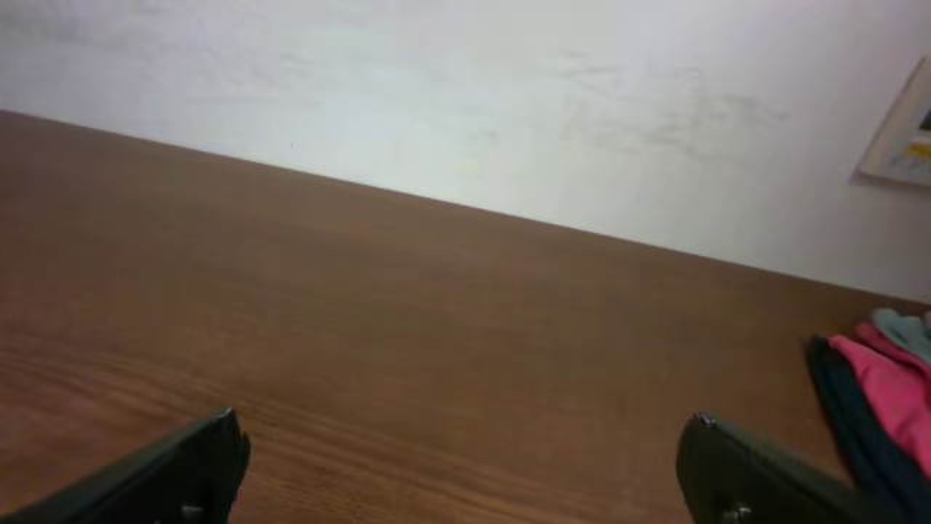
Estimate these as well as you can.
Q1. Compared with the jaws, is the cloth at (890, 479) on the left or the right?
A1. Right

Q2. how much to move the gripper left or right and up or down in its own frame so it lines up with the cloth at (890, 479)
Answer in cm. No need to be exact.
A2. 28 cm right; 19 cm down

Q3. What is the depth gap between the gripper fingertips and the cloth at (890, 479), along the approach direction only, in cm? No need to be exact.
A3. 15 cm

